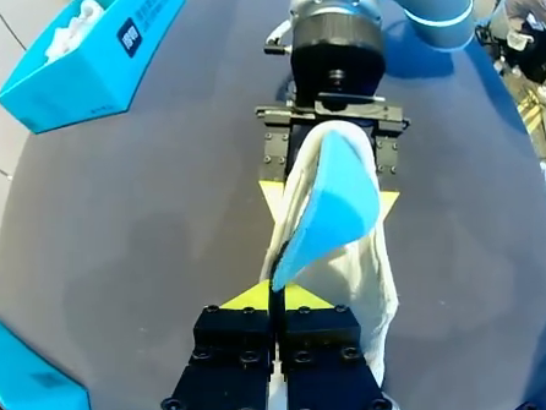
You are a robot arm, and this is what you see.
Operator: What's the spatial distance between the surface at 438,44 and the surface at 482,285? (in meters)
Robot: approx 0.303 meters
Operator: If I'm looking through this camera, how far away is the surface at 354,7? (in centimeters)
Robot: That's 17.2 centimeters.
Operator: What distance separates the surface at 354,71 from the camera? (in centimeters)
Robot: 15.4 centimeters from the camera.
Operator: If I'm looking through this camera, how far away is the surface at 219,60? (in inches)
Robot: 13.7 inches, roughly.
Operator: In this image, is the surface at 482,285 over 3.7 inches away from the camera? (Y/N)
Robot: Y.
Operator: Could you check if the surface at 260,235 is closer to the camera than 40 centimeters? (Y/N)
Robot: Y.
